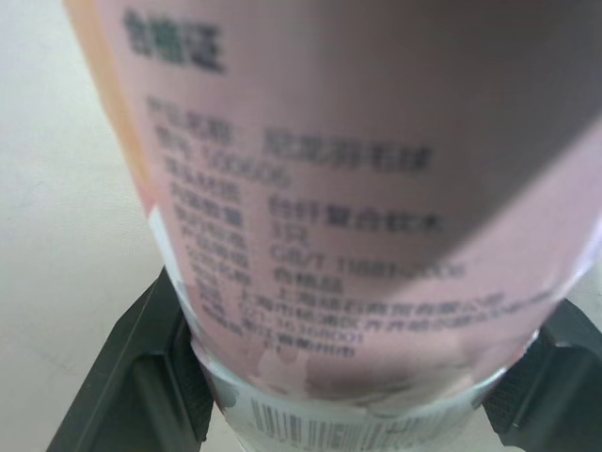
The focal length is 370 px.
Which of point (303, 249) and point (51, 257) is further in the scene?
point (51, 257)

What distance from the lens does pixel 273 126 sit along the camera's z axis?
0.039 metres

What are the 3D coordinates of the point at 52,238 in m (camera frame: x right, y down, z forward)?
(-0.080, 0.004, 0.117)

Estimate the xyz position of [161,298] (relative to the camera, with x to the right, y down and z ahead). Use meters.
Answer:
(-0.025, 0.013, 0.066)

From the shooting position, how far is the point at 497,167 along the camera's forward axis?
0.129ft

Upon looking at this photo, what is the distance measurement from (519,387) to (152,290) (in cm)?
6.7

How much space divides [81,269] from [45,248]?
14mm

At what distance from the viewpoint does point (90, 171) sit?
12.4cm

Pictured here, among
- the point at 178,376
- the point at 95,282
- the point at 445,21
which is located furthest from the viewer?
the point at 95,282

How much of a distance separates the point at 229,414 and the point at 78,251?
0.265ft

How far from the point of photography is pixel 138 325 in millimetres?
62

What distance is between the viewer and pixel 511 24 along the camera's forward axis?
3.3cm

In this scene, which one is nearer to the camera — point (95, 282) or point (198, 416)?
point (198, 416)

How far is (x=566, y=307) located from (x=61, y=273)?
132 mm

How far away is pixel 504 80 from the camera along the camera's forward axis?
35 mm

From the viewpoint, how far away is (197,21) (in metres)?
0.035

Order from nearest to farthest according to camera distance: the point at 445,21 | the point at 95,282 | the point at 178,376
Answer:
the point at 445,21, the point at 178,376, the point at 95,282

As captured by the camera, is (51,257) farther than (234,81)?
Yes

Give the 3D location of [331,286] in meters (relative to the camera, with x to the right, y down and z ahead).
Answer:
(0.004, 0.008, 0.049)

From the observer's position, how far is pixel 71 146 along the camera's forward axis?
12.5 cm

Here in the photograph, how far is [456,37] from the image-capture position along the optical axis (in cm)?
3.3

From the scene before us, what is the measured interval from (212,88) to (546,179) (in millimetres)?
38

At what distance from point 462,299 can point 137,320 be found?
52 millimetres
